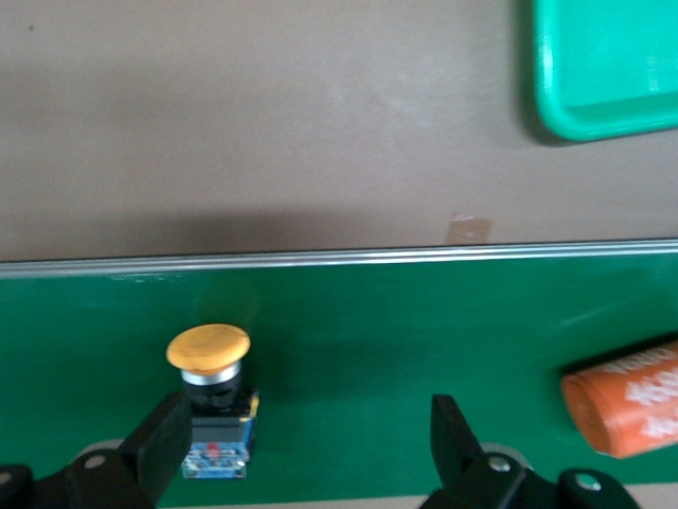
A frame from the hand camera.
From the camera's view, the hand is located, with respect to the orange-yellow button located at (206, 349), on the right.
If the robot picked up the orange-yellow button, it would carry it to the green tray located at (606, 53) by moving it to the right in the frame.
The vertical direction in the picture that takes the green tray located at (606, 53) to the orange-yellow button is down.
